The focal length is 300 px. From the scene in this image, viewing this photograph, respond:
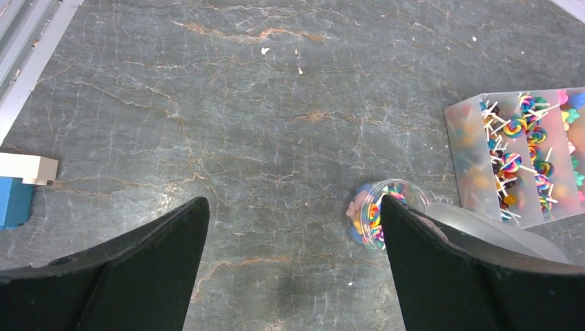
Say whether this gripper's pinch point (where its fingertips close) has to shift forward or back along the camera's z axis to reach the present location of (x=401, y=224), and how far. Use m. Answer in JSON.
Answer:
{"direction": "back", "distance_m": 0.029}

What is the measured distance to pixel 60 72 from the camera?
283 millimetres

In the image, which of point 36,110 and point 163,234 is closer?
point 163,234

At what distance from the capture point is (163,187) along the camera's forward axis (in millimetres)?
299

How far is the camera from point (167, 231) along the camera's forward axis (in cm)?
10.2

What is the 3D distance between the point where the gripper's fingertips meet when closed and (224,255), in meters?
0.190

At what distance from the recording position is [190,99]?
316mm

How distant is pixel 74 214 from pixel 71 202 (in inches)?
0.47

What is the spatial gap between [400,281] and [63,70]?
1.125 feet

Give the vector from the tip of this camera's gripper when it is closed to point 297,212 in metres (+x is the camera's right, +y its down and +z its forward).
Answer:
(0.002, 0.033, 0.187)

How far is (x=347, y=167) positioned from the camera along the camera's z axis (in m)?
0.360

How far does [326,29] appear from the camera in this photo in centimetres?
37.3

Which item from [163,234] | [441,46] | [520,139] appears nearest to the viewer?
[163,234]

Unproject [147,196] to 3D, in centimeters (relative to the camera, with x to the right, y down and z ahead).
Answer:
(-14.8, 3.0, 29.4)

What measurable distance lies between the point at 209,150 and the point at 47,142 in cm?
14.5

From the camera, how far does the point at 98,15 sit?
298 mm

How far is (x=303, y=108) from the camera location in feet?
1.155

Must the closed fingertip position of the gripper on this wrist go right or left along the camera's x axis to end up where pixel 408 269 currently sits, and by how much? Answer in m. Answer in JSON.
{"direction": "right", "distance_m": 0.044}

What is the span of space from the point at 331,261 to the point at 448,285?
0.882 feet

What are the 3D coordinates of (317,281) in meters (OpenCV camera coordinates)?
(0.023, 0.130, 0.334)

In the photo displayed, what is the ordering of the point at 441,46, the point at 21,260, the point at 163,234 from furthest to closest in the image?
1. the point at 441,46
2. the point at 21,260
3. the point at 163,234

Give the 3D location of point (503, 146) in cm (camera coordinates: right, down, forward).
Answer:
(27.8, -2.7, 39.8)

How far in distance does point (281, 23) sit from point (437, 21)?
0.236 metres

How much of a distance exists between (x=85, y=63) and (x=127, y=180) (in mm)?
122

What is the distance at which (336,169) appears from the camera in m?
0.356

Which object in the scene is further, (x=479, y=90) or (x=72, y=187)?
(x=479, y=90)
